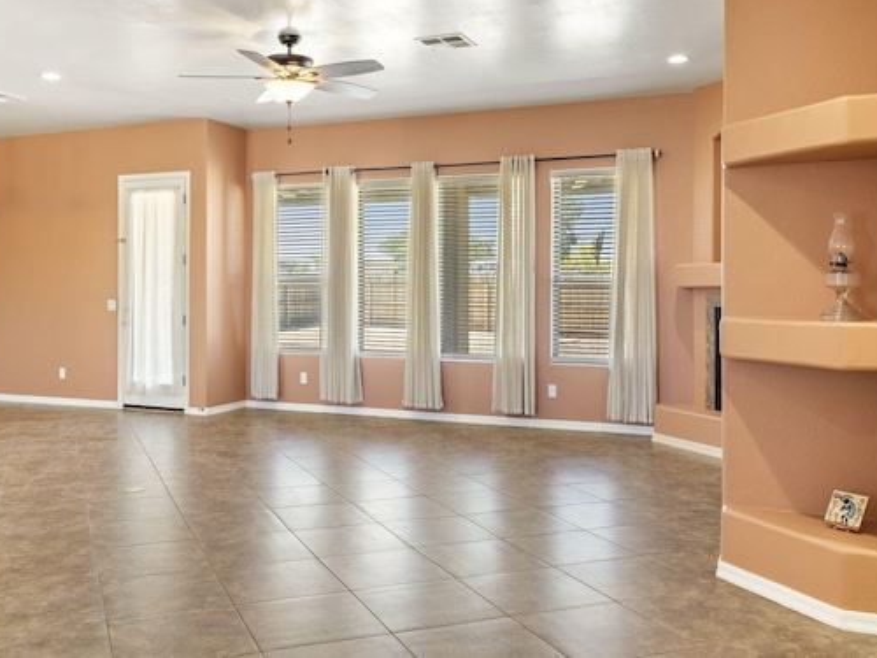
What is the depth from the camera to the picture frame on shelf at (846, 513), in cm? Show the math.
Opposite edges: (851, 492), (840, 530)
Real size across the line of sight ≈ 16.6 cm
Size in the image = √((851 − 840)² + (530 − 492)²) = 40 px
Focal length ≈ 840 px
Distance from the camera = focal length × real size ÷ size in the image = 840 × 16.6 ÷ 40 = 348.6 cm
